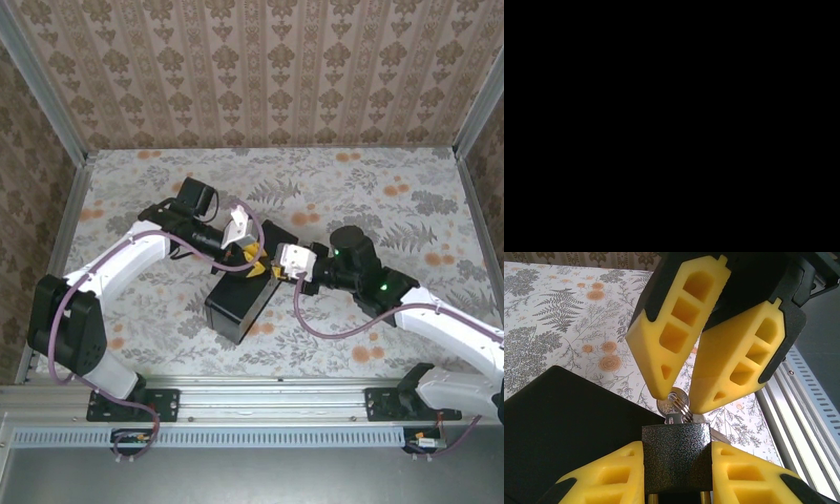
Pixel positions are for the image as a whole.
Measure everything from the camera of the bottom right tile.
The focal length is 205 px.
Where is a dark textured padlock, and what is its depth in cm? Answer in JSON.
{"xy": [677, 457], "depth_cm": 8.4}
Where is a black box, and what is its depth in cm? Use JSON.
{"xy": [557, 420], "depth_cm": 11.3}
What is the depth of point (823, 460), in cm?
30.3
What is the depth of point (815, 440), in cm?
32.2
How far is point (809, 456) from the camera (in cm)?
30.5
